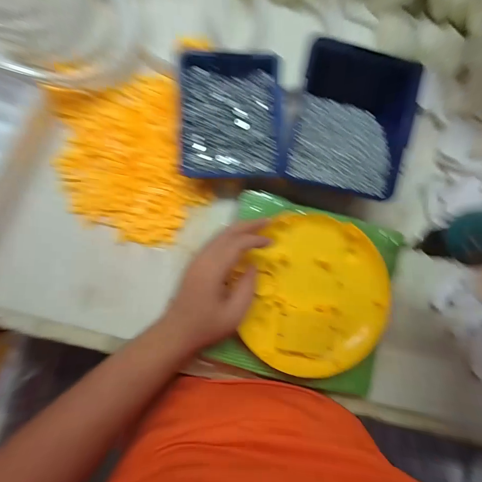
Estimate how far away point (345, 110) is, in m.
0.28
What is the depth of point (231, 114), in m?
0.28
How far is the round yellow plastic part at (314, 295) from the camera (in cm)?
30.6
